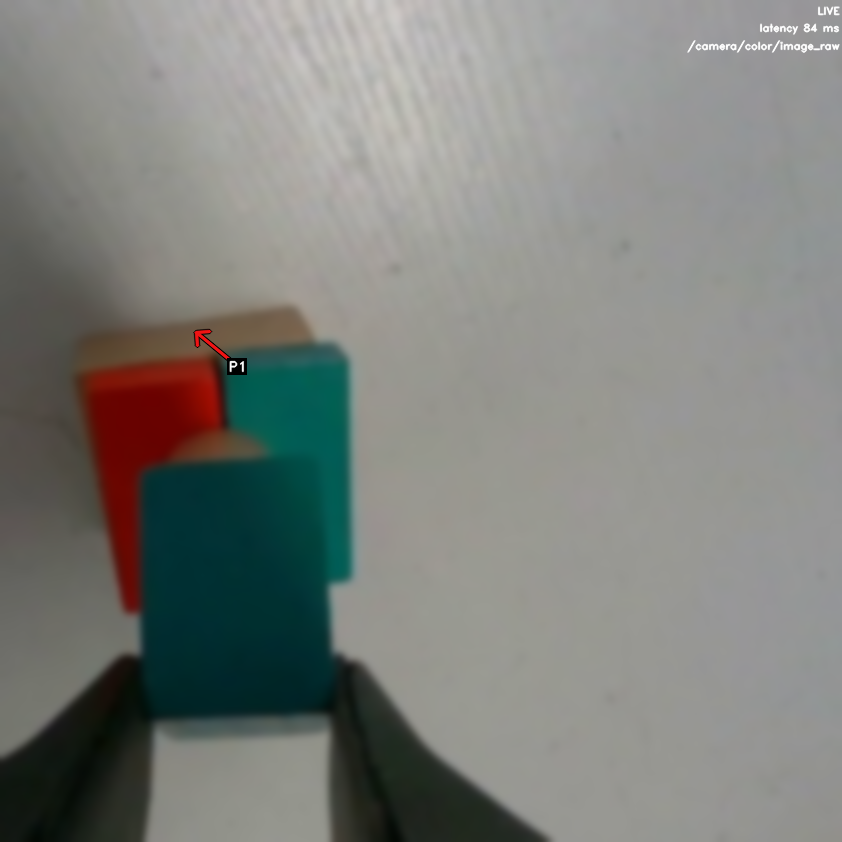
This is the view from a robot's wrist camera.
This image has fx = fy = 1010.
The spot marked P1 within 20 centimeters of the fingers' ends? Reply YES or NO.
YES
